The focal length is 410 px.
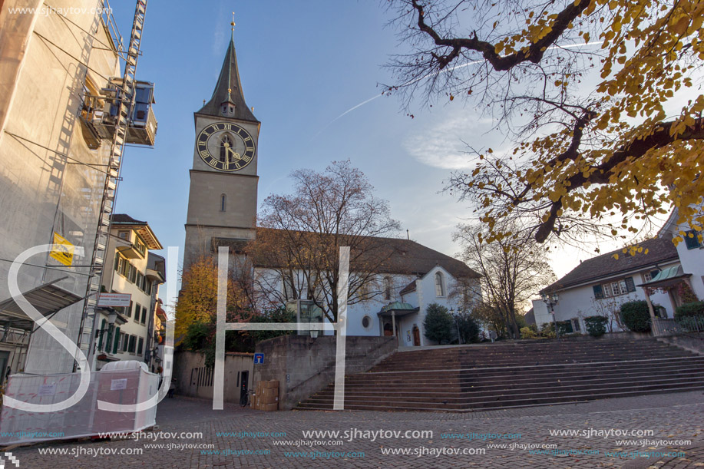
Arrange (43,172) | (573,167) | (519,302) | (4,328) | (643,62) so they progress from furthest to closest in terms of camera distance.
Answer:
(519,302) → (43,172) → (4,328) → (573,167) → (643,62)

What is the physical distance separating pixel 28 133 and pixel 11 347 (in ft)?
20.0

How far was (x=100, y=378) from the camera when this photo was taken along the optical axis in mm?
8953

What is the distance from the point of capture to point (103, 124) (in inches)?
610

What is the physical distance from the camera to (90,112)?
593 inches

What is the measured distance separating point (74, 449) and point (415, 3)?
396 inches

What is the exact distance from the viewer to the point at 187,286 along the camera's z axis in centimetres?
3098

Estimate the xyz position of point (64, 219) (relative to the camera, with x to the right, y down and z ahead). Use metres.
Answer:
(-9.66, -0.49, 13.82)

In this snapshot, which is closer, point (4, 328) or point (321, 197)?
point (4, 328)

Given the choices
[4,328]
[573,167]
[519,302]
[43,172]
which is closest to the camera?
[573,167]

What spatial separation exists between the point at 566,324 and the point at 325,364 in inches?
946

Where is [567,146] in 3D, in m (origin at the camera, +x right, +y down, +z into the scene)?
(3.38, -1.38, 6.46)

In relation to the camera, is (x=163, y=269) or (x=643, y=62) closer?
(x=643, y=62)

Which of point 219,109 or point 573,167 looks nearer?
point 573,167

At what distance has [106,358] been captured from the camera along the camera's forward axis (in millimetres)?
21297

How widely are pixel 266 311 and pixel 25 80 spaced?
14.7 meters

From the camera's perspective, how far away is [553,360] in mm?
16703

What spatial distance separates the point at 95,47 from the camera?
15875 mm

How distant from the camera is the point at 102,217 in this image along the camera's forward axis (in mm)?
15375

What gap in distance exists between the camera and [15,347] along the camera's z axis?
39.1 feet

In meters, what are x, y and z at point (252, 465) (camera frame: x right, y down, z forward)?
(-1.40, 3.26, 5.80)

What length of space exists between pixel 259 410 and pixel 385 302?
22620 millimetres

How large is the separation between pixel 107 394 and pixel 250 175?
35.8 metres
